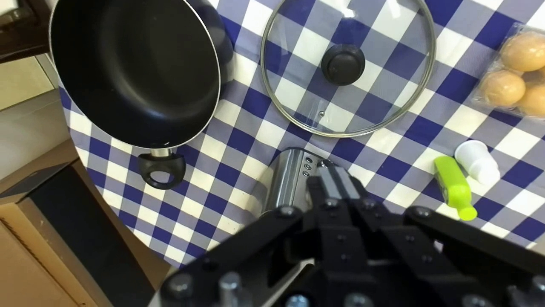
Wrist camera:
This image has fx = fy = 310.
(1) How much is the distance from the point at (471, 67) to the toaster at (283, 183) in centimetres? Round it. Format: JSON
Solution: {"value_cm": 31}
(2) What's the depth to the point at (125, 237) in centimetres? Round it. Format: JSON
Solution: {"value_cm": 104}
